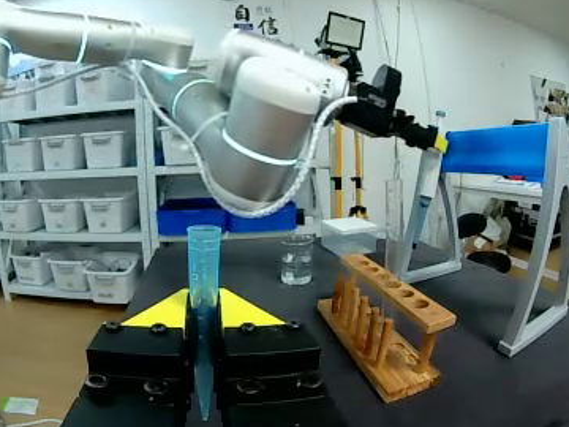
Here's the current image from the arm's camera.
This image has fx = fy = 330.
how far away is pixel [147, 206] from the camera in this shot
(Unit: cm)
About 190.5 centimeters.
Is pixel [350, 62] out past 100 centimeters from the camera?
Yes.
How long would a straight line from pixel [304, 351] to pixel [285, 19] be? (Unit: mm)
About 2857 millimeters.
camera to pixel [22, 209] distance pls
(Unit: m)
About 1.688 meters.
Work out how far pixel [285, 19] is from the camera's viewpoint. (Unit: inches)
About 96.0 inches.
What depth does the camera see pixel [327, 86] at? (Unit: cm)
About 44.1 centimeters.
